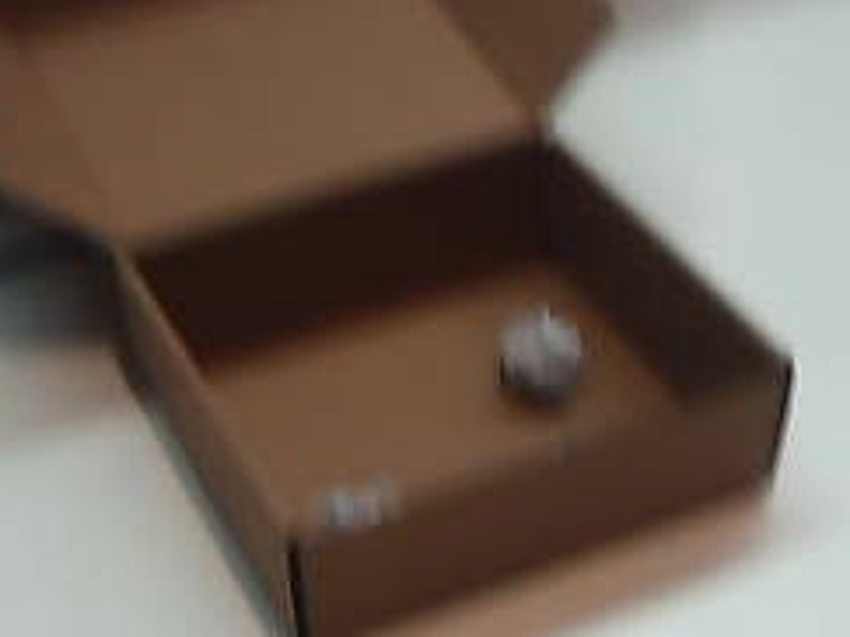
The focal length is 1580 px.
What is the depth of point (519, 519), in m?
0.571
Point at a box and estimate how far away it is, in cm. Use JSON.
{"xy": [271, 43], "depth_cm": 73.7}
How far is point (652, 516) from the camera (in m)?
0.606
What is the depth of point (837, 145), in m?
0.798
